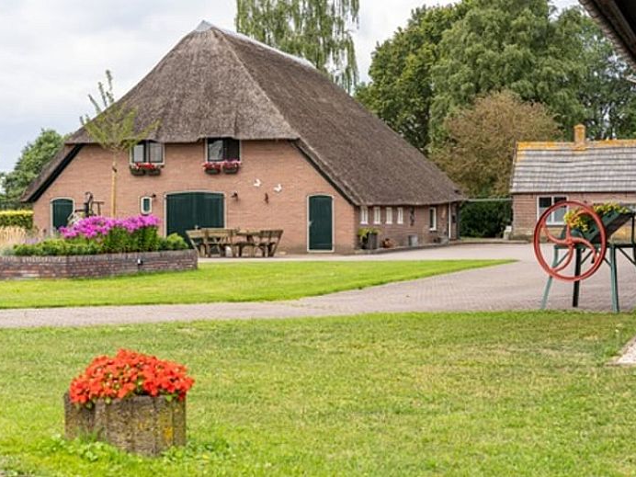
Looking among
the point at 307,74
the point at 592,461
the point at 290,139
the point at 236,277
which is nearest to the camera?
the point at 592,461

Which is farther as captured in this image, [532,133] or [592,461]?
[532,133]

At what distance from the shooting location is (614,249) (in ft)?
62.2

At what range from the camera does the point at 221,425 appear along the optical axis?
28.9ft

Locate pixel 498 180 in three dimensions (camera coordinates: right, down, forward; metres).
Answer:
(10.06, -3.23, 65.81)

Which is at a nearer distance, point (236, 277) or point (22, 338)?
point (22, 338)

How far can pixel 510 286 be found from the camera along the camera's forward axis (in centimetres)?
2523

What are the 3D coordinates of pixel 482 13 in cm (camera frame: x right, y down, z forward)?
(969, -1322, 6937)

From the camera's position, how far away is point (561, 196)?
5712cm

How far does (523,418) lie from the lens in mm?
9007

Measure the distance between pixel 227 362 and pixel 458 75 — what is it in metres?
58.9

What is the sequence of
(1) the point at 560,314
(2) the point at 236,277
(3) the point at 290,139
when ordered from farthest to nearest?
1. (3) the point at 290,139
2. (2) the point at 236,277
3. (1) the point at 560,314

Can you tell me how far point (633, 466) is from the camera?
7417mm

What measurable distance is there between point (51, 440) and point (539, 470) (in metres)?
3.16

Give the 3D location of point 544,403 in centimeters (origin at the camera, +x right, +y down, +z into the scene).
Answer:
(185, 135, 966)

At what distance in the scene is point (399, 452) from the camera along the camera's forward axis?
25.8 ft

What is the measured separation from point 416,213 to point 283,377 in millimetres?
42755

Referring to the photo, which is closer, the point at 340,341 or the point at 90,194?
the point at 340,341

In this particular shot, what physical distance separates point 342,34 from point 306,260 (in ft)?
106

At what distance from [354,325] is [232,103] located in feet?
108

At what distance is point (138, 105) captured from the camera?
4969 cm

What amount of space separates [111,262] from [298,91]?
24.4m

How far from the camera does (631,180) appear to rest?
186ft
